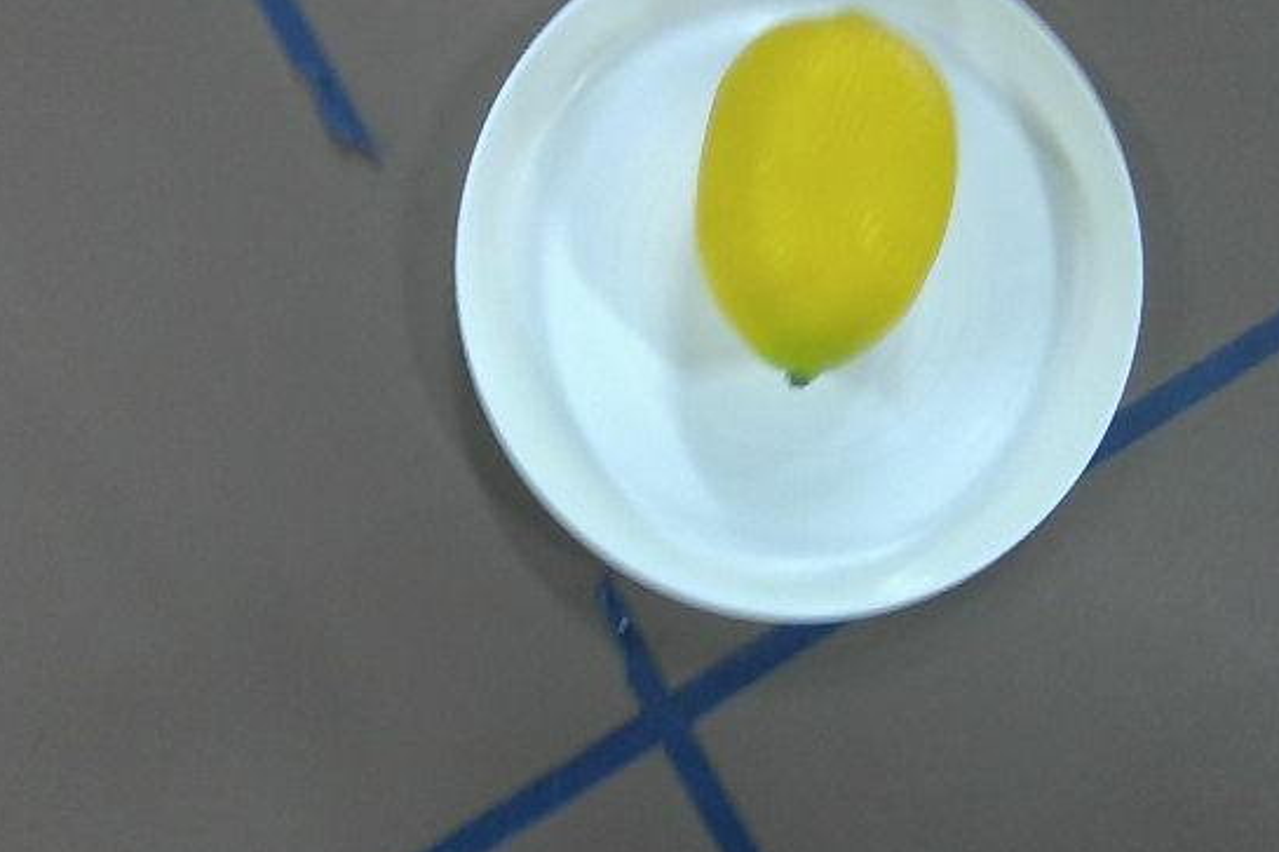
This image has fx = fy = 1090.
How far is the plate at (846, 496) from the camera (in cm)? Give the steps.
Real size ≈ 19.1 cm
Edge pixels: (456, 268), (1141, 268)
Size in pixels = 1141 − 456 = 685 px
Distance = focal length × real size / size in pixels = 1090 × 19.1 / 685 = 30.4 cm
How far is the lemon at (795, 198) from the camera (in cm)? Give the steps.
Real size ≈ 6.3 cm
Edge pixels: (698, 198), (951, 198)
Size in pixels = 951 − 698 = 253 px
Distance = focal length × real size / size in pixels = 1090 × 6.3 / 253 = 27.1 cm
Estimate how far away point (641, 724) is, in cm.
29.7
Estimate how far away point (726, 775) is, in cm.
29.8
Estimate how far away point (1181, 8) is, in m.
0.325
